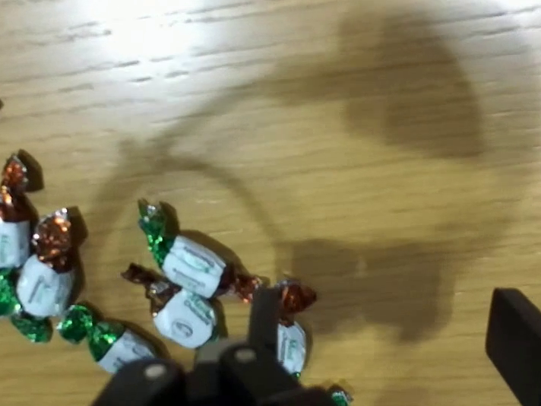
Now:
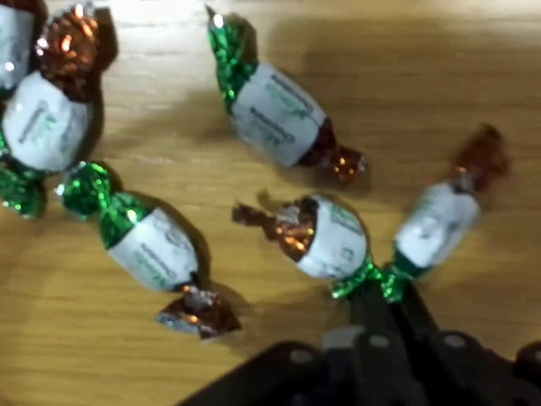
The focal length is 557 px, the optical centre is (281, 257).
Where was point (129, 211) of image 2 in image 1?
[106, 336]
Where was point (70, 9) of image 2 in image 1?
[51, 216]
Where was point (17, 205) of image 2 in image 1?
[33, 337]
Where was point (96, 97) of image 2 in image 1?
[77, 263]
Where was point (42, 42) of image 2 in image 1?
[36, 236]
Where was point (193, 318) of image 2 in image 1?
hidden
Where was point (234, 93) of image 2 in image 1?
[161, 259]
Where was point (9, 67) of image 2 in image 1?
[16, 255]
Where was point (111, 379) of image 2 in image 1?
out of view
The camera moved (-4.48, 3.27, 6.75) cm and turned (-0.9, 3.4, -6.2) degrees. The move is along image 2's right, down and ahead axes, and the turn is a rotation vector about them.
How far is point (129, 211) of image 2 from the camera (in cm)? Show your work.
Same point in image 1: (106, 336)
Lens distortion: small
Without the rotation = (106, 336) rotated by (0.9, -3.4, 6.2) degrees = (62, 307)
Disparity in y = 307 - 211 = 96 px
Pixels from centre = 307 - 257 = 50 px
Depth = (focal length * move down - pixels from centre * move ahead) / disparity = (557 * 3.27 - 50 * 6.75) / 96 = (1821.39 - 337.5) / 96 = 1483.89 / 96 = 15.5 cm
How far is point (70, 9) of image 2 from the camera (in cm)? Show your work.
Same point in image 1: (51, 216)
Lens distortion: small
Without the rotation = (51, 216) rotated by (0.9, -3.4, 6.2) degrees = (17, 179)
Disparity in y = 179 - 9 = 170 px
Pixels from centre = 179 - 257 = -78 px
Depth = (focal length * move down - pixels from centre * move ahead) / disparity = (557 * 3.27 - (-78) * 6.75) / 170 = (1821.39 - (-526.5)) / 170 = 2347.89 / 170 = 13.8 cm
